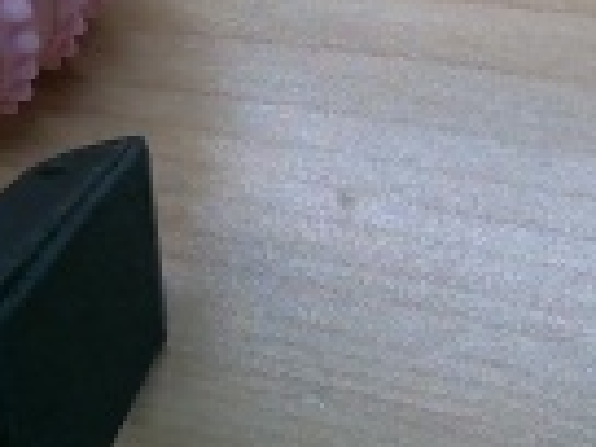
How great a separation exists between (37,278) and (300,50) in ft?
0.180

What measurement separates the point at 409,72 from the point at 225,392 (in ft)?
0.141

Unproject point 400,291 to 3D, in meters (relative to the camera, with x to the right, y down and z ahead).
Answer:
(0.011, 0.007, 0.103)

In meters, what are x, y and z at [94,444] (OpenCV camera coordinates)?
(-0.016, 0.018, 0.082)

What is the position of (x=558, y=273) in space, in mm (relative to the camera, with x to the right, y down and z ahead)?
(28, 5, 101)

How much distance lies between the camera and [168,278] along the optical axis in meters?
0.107

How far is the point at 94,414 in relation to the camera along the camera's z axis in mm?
82

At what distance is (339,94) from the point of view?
114 mm

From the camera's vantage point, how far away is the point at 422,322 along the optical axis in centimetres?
10.1

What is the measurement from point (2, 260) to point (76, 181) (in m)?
0.013

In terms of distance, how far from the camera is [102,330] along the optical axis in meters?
0.082

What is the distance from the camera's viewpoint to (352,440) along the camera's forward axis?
0.319ft

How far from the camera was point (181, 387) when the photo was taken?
0.102 metres

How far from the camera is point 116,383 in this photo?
0.085m

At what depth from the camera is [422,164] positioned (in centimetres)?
10.9

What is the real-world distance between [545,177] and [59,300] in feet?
0.184
